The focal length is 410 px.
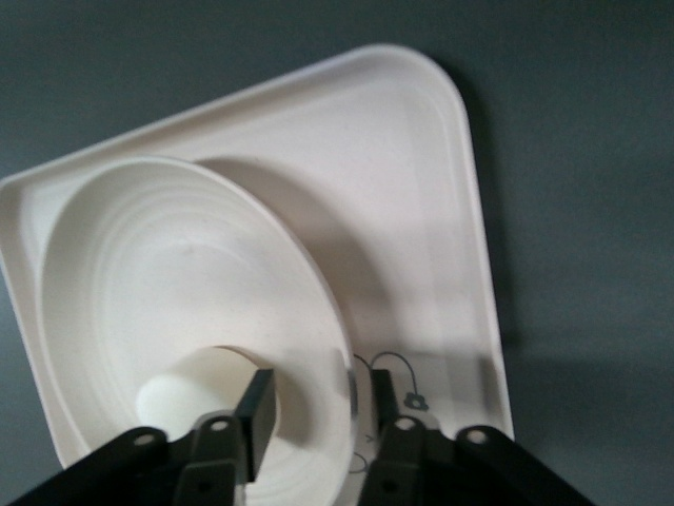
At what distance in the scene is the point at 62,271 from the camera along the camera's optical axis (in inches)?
9.01

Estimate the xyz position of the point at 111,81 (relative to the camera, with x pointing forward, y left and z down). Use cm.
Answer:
(21.7, 12.3, -9.3)

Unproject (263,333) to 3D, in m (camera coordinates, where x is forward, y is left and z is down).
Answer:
(0.204, 0.038, 0.039)

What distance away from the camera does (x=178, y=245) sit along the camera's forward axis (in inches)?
8.30

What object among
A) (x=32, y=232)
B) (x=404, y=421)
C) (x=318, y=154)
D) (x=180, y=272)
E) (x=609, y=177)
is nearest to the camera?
(x=404, y=421)

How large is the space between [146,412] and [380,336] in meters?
0.114

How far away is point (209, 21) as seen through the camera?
188 mm

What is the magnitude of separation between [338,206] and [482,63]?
3.06 inches

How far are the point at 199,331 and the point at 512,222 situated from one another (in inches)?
6.47

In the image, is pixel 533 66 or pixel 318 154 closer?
pixel 533 66

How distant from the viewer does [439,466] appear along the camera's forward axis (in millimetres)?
106

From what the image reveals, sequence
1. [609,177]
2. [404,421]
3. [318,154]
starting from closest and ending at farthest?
[404,421]
[609,177]
[318,154]

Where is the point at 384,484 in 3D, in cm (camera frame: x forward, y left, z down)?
(8.7, -1.0, 4.9)

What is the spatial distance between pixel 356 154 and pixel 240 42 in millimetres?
76

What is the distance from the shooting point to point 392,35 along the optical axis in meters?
0.158

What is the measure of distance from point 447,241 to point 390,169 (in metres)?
0.037

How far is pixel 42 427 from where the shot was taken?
30.8 cm

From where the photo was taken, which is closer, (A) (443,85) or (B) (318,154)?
(A) (443,85)

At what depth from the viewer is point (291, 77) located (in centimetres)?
16.9

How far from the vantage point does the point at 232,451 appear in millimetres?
107

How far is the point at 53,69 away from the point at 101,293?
0.433 feet

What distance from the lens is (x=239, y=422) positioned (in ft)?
0.403

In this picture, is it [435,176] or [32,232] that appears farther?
[32,232]
